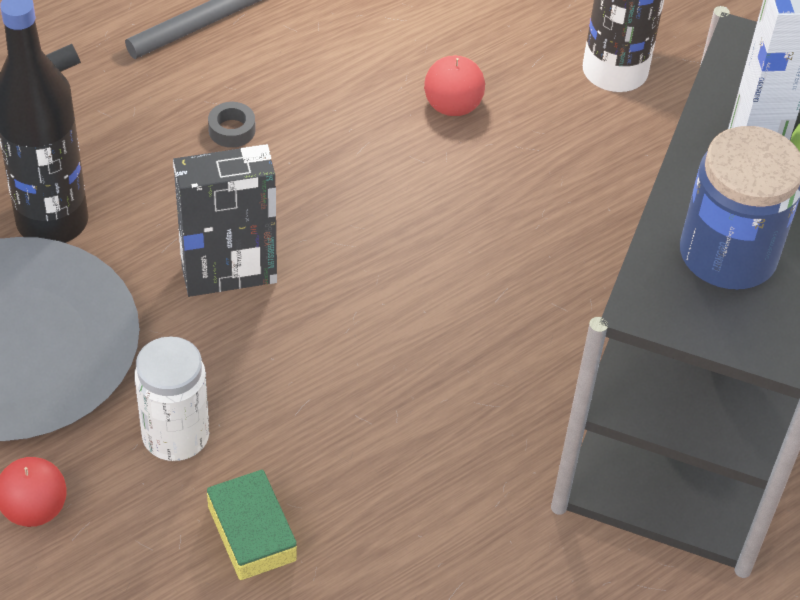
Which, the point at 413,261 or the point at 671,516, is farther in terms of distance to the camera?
the point at 413,261

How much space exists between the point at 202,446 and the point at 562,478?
13.55 inches

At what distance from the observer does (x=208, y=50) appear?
2055 millimetres

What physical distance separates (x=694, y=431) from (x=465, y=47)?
2.199 ft

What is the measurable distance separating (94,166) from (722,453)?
0.77 m

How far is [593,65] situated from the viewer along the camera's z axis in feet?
6.66

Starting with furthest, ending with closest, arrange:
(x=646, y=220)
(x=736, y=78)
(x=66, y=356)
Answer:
(x=66, y=356) → (x=736, y=78) → (x=646, y=220)

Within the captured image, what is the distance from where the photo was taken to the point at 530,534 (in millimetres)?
1678

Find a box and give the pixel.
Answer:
(227,219)

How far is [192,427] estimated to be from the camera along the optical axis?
167.2cm

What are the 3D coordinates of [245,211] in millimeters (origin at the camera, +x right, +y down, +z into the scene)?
(-151, -86, 1750)

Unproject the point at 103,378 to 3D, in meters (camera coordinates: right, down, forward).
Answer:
(-0.289, 0.076, 1.749)

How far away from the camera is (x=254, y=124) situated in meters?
1.97

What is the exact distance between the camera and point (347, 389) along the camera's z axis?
1771 millimetres

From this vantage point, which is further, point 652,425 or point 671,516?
point 671,516

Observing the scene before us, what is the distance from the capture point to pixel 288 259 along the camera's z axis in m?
1.87

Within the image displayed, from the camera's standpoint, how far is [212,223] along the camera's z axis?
68.97 inches

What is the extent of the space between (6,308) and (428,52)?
0.58m
